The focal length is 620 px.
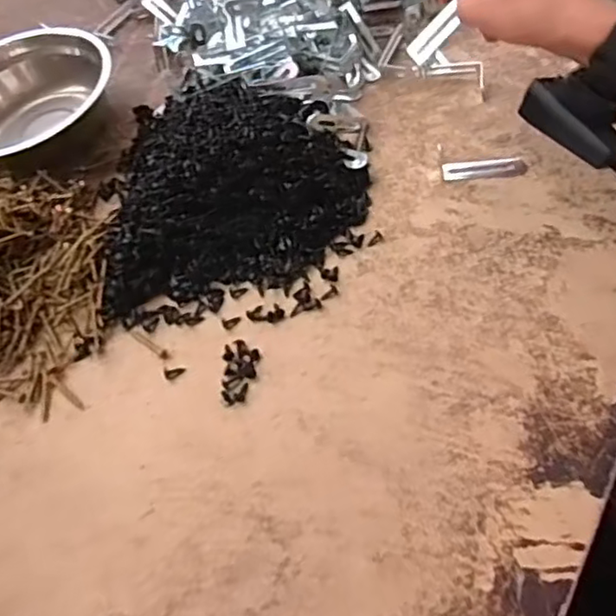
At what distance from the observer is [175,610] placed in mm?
369

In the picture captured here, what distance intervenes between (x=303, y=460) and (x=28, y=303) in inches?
8.89

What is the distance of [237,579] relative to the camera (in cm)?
36.6

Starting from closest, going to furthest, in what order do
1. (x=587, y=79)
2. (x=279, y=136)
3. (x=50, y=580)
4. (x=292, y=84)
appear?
(x=587, y=79) < (x=50, y=580) < (x=279, y=136) < (x=292, y=84)

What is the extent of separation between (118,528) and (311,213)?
0.221 metres

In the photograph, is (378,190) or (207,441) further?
(378,190)

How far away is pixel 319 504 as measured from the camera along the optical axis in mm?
373

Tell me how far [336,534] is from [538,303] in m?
0.181

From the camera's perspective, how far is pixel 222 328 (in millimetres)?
435

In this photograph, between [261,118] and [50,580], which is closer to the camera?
[50,580]

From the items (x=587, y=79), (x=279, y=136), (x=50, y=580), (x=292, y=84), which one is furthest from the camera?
(x=292, y=84)

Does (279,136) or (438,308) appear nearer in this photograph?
(438,308)

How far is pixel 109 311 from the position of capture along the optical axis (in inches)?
17.77

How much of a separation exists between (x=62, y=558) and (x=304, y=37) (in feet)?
1.348

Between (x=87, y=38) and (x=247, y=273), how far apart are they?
0.274 meters

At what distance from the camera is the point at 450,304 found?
1.342 feet

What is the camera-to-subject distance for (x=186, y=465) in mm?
402

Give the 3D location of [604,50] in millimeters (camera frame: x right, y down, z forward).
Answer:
(169, -146, 317)

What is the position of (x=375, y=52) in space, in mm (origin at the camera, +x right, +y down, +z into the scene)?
(60, -232, 525)

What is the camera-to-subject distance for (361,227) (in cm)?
45.0

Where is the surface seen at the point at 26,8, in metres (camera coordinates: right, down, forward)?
(-0.316, -0.339, 0.678)

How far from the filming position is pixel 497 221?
42.8 centimetres

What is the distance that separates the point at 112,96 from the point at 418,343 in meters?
0.375
